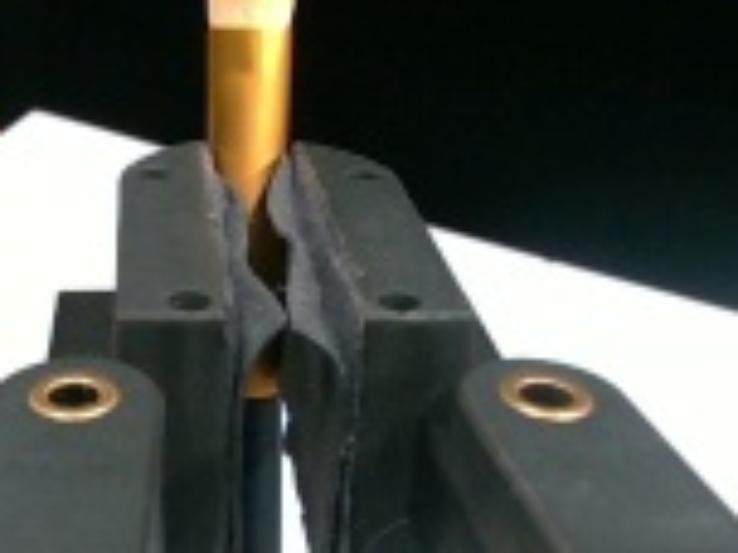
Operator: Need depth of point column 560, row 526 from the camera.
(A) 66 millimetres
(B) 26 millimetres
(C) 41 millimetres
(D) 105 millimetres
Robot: (A)
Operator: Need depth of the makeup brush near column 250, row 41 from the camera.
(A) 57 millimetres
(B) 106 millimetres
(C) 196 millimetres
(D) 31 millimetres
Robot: (B)
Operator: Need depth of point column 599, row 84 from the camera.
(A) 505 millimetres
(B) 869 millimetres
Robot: (B)
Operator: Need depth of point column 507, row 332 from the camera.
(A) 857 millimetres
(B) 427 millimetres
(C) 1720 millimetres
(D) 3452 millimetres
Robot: (B)
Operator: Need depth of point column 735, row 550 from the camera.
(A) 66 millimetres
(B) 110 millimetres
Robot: (A)
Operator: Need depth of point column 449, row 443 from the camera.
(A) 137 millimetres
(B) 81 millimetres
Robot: (B)
